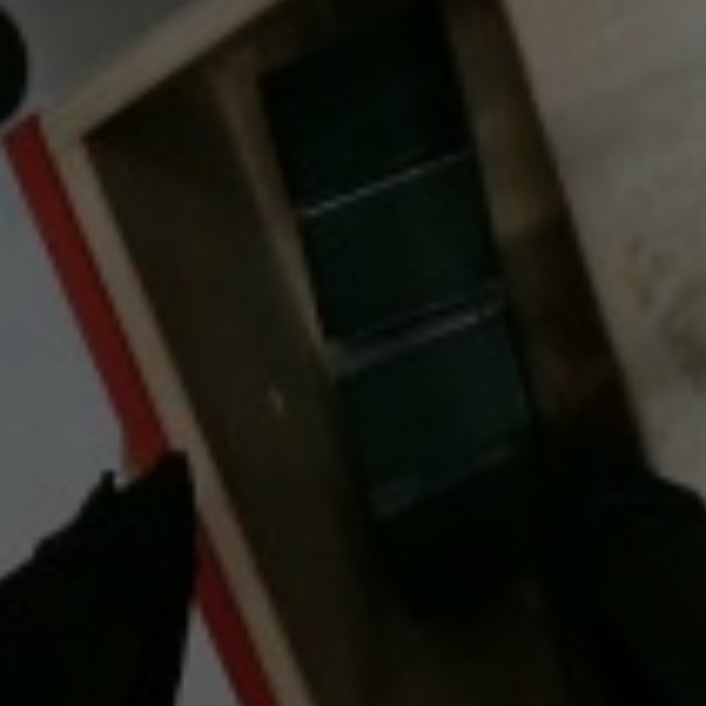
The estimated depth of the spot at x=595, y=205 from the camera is 14.7 centimetres.
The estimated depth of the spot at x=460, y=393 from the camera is 21.3 centimetres.
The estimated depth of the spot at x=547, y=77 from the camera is 14.4 centimetres.
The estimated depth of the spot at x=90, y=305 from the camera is 16.8 centimetres.
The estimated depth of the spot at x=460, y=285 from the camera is 21.1 centimetres.
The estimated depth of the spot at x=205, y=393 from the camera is 17.7 centimetres.
